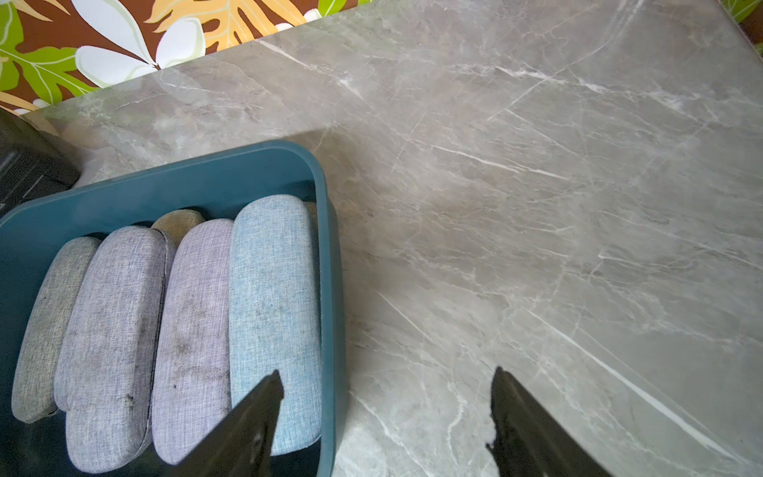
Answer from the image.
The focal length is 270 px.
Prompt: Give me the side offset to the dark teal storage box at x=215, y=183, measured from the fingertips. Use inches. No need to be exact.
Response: left 6 in

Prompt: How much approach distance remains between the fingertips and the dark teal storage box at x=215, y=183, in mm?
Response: 180 mm

